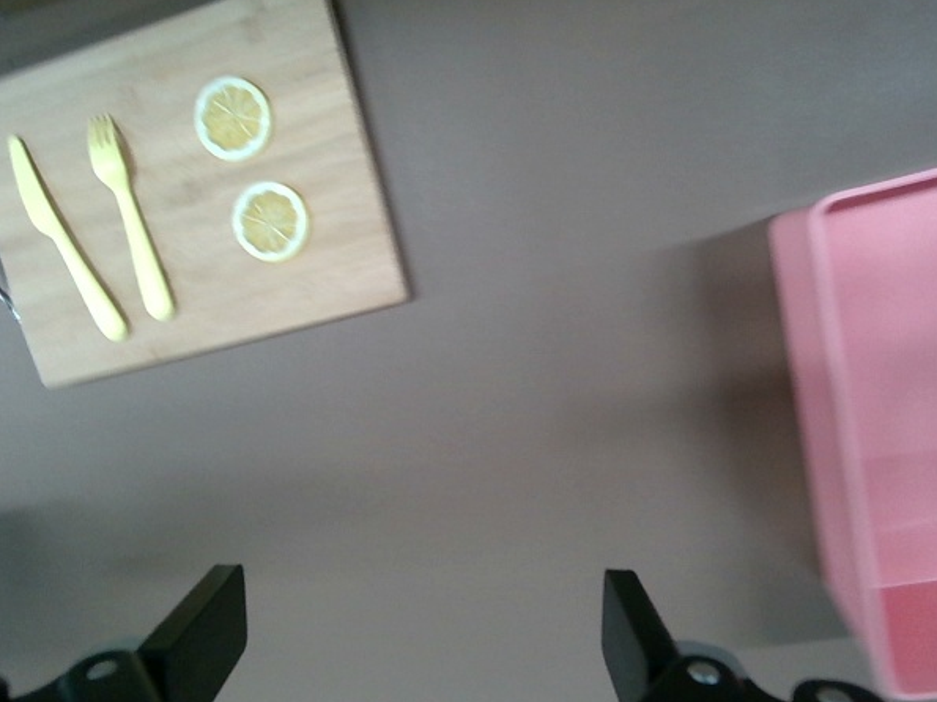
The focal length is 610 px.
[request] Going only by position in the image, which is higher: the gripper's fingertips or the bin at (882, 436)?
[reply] The bin at (882, 436)
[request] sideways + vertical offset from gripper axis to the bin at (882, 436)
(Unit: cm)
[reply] 31.9 cm to the right / 3.0 cm down
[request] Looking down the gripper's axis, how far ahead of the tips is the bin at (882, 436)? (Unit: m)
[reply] About 0.279 m
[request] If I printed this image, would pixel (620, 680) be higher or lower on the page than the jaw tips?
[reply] Lower
